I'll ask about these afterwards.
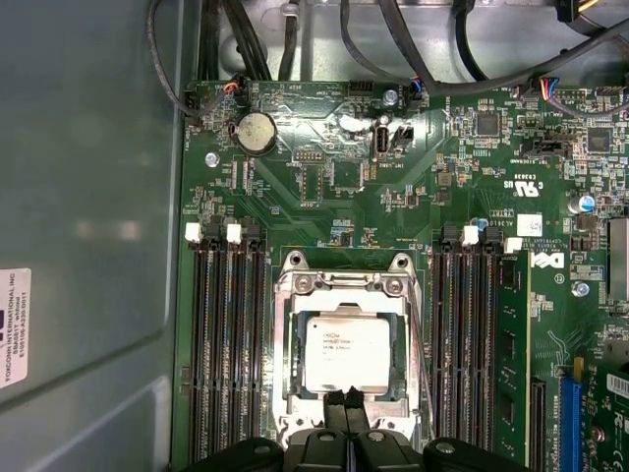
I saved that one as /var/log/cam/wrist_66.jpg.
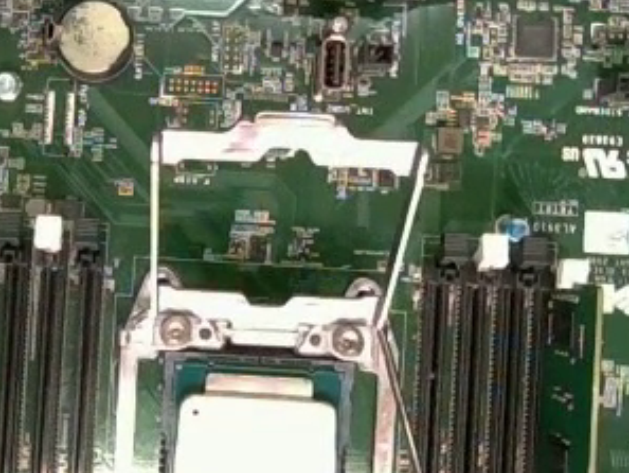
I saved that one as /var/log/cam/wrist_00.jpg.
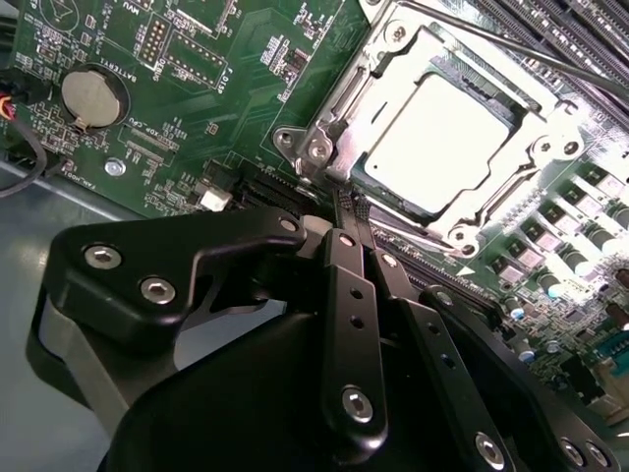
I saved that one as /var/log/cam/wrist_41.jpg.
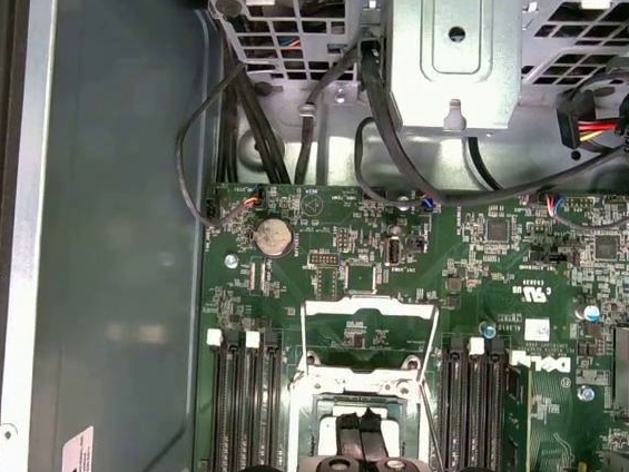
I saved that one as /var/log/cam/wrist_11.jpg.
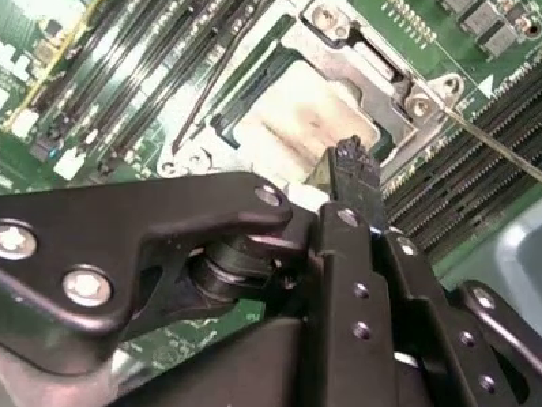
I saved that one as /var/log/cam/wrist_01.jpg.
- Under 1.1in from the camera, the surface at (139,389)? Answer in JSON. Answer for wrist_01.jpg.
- {"answer": false}
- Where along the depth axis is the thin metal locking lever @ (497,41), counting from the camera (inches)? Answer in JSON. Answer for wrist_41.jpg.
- {"answer_in": 5.0}
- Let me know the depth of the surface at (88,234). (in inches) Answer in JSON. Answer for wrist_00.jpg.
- {"answer_in": 8.3}
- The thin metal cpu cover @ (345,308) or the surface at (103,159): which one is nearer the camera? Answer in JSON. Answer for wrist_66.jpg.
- {"answer": "surface at (103,159)"}
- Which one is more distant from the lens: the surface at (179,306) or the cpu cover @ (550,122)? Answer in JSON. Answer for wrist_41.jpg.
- {"answer": "cpu cover @ (550,122)"}
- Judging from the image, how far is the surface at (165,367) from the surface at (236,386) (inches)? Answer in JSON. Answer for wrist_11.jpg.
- {"answer_in": 1.9}
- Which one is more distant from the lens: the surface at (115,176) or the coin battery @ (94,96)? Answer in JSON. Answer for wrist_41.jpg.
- {"answer": "surface at (115,176)"}
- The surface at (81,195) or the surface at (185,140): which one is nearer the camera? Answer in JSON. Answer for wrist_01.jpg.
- {"answer": "surface at (81,195)"}
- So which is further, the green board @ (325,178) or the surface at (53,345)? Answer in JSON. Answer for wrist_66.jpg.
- {"answer": "green board @ (325,178)"}
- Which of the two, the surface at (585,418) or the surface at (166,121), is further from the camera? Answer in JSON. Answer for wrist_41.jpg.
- {"answer": "surface at (585,418)"}
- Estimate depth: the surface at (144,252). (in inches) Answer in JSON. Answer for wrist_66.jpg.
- {"answer_in": 6.9}
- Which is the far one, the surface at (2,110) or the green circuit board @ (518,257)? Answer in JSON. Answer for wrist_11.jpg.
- {"answer": "green circuit board @ (518,257)"}
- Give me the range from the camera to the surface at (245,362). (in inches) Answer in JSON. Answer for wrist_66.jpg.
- {"answer_in": 8.0}
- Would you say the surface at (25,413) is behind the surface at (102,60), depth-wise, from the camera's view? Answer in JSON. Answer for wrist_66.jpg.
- {"answer": false}
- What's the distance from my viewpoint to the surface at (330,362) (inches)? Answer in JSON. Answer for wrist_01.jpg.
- {"answer_in": 2.9}
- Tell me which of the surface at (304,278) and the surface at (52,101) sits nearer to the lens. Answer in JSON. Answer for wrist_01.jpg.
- {"answer": "surface at (304,278)"}
